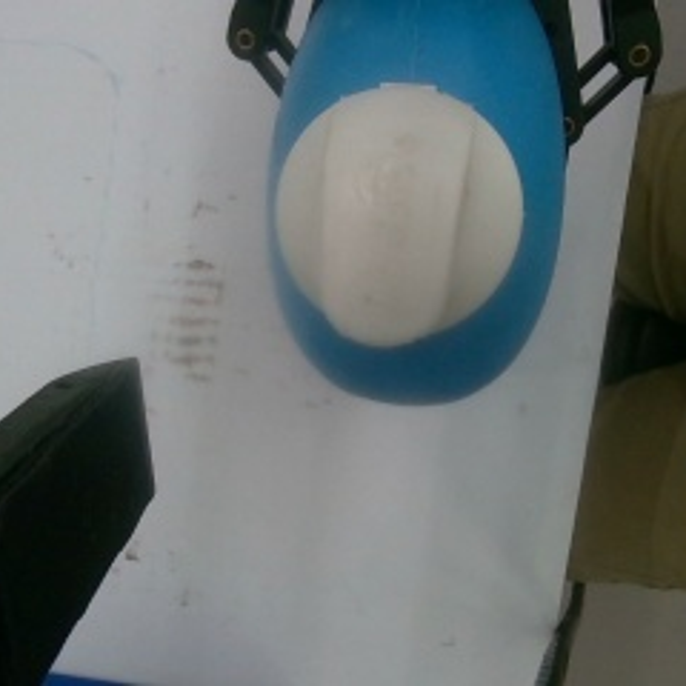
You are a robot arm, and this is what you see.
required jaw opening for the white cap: 1.2 inches
